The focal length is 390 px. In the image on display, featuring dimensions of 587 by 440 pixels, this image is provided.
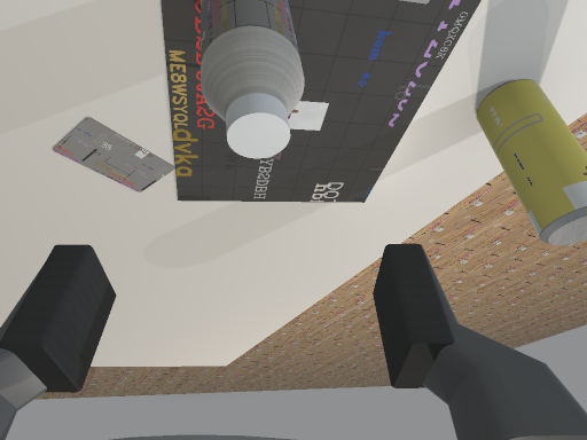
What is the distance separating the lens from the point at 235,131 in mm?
181

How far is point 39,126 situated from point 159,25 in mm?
136

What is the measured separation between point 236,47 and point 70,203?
29.5 cm

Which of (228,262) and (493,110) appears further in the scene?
(228,262)

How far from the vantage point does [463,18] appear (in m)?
0.28

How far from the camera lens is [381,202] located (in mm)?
463

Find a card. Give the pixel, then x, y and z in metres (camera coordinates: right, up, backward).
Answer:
[112,155], at (-0.158, 0.057, -0.344)

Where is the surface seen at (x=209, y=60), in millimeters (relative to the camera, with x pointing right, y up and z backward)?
(-40, 76, -188)

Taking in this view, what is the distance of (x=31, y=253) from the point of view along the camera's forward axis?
0.46 m

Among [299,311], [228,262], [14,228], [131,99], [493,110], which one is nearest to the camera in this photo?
[131,99]

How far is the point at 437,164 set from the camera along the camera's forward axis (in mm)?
415

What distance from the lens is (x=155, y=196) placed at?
40.1cm

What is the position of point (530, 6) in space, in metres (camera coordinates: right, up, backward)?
(0.165, 0.149, -0.275)

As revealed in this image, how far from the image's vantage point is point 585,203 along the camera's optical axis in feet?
0.85

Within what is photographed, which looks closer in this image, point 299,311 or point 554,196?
point 554,196

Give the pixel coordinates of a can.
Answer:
(538, 158)

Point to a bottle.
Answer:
[251, 71]

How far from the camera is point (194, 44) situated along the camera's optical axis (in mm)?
266

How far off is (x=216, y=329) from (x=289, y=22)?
666 millimetres

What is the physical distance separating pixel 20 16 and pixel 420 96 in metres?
0.29
